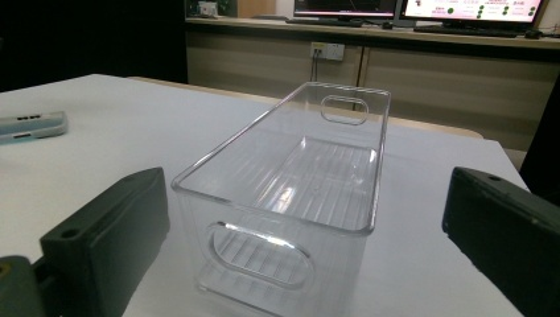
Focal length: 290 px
### Estimate the distance from the camera to the spot at (337, 197). Reply in plain English.
The spot at (337, 197) appears at a camera distance of 0.267 m.

### How far from the camera would you say the bin at (291, 198) is? Reply in plain English.
Along the camera's viewing axis, the bin at (291, 198) is 0.261 m out.

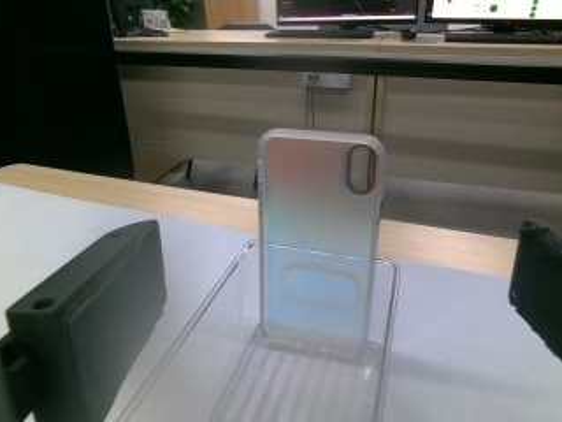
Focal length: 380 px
### Estimate the distance from the camera to the spot at (304, 29). Reply in plain English.
The spot at (304, 29) appears at a camera distance of 1.647 m.

### How far from the camera would you say the phone case at (320, 240) is? Reply in plain English.
Along the camera's viewing axis, the phone case at (320, 240) is 0.241 m out.

